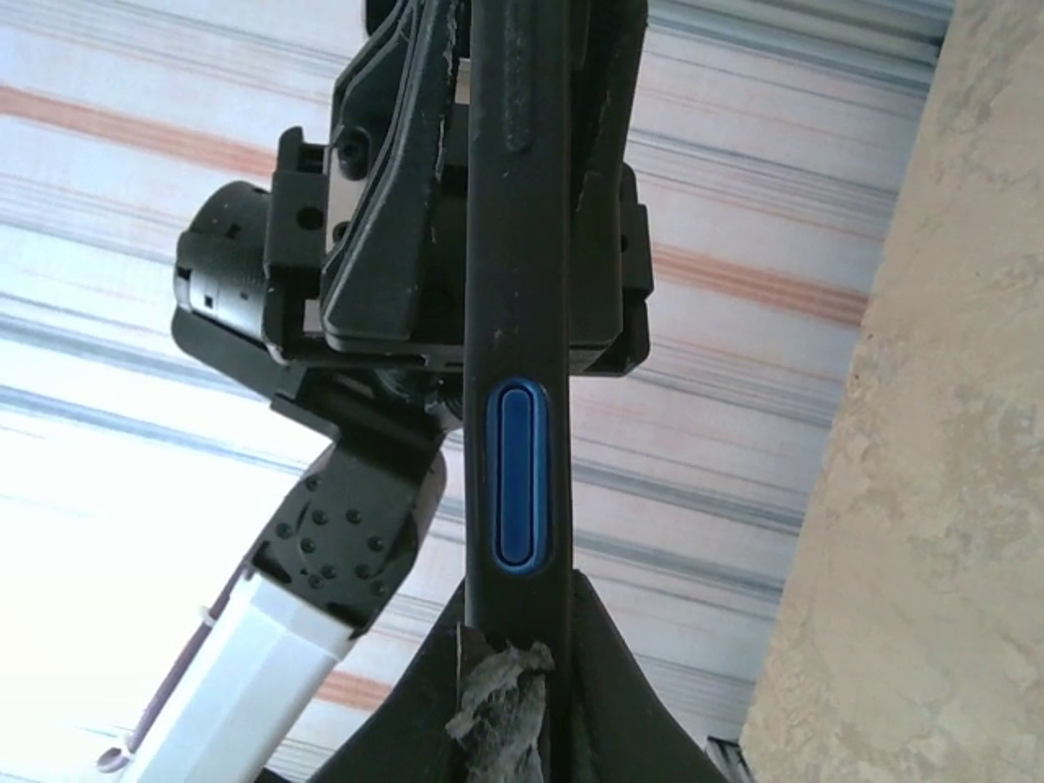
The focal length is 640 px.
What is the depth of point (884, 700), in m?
0.42
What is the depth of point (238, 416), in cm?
67.3
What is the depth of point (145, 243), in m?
0.66
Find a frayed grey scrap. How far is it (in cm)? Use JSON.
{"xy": [498, 685], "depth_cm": 6.6}
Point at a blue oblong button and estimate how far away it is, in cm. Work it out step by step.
Pixel: (517, 475)
Edge pixels: (517, 379), (517, 571)
Apparent span = 571 - 379 = 192 px
Physical span ≈ 2.2 cm
Distance = focal length * physical span / apparent span = 640 * 2.2 / 192 = 7.3 cm
